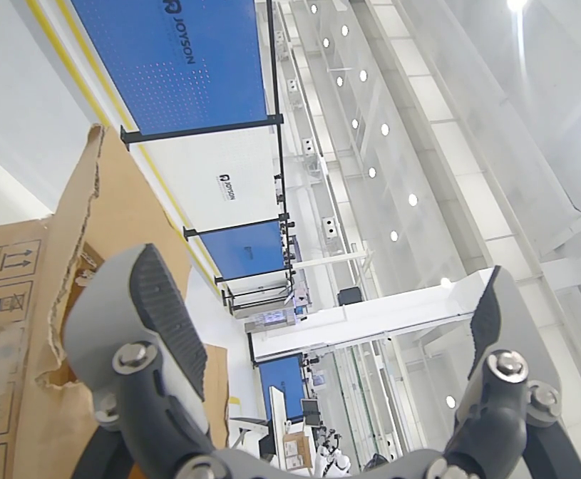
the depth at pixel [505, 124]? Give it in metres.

4.98

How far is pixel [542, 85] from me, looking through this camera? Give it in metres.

4.29

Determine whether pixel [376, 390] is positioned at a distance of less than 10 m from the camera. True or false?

true

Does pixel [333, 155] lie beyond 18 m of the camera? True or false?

false

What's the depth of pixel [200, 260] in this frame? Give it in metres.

4.16

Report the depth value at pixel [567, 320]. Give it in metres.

4.26

